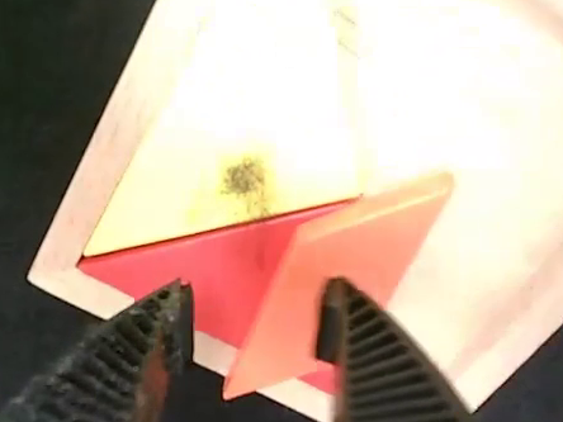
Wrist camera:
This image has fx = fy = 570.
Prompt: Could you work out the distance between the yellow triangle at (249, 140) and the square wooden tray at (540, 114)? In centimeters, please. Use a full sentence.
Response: The straight-line distance between the yellow triangle at (249, 140) and the square wooden tray at (540, 114) is 7cm.

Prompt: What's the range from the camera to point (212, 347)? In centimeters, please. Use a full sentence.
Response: From where the picture was taken, point (212, 347) is about 16cm away.

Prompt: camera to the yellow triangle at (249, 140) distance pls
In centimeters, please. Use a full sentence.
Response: From the lens, the yellow triangle at (249, 140) is about 13cm away.

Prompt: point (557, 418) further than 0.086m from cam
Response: Yes.

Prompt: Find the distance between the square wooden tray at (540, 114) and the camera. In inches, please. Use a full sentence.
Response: The square wooden tray at (540, 114) is at a depth of 5in.

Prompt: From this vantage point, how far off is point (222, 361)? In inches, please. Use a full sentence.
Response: From where the picture was taken, point (222, 361) is about 6in away.

